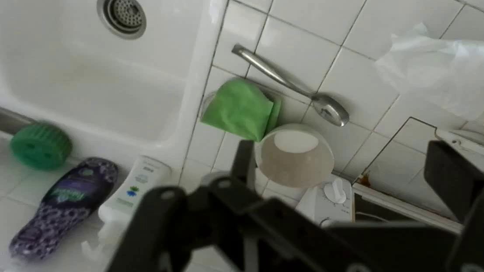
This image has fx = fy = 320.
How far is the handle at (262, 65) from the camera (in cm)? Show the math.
Real span ≈ 13.9 cm
Edges: (234, 46), (310, 98)
Apparent span = √((310 - 234)² + (98 - 46)²) = 92 px
Distance from the camera = focal length × real span / apparent span = 320 × 13.9 / 92 = 48.3 cm
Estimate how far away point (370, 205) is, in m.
0.579
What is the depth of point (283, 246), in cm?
8.1
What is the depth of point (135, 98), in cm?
71.8
